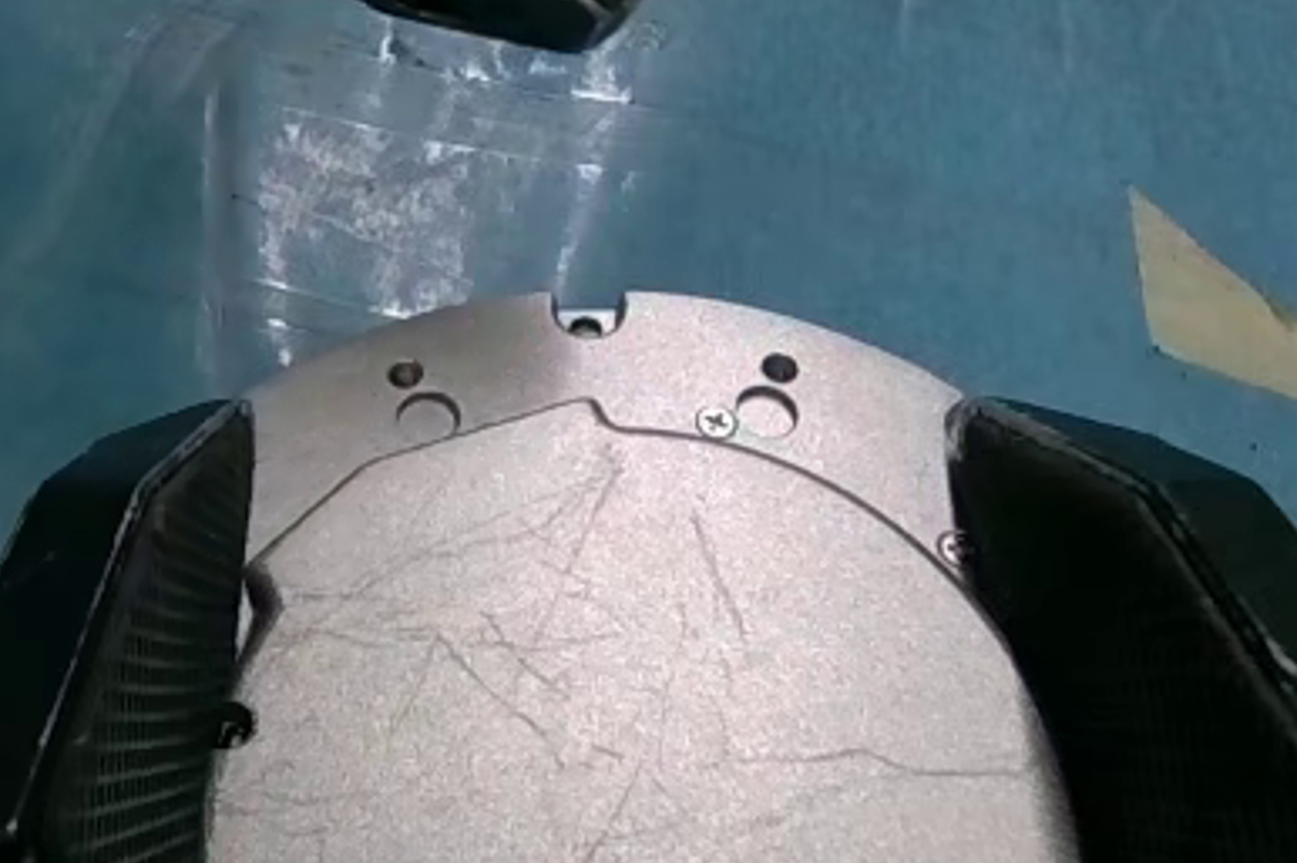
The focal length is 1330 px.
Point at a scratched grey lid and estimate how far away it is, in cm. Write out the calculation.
Location: (643, 804)
Opposite edges: (257, 710), (1029, 710)
Span in pixels = 1029 - 257 = 772 px
Physical span ≈ 5.0 cm
Depth = focal length × physical span / span in pixels = 1330 × 5.0 / 772 = 8.6 cm
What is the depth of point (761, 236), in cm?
17.2
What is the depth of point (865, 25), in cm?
19.8
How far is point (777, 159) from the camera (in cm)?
18.0
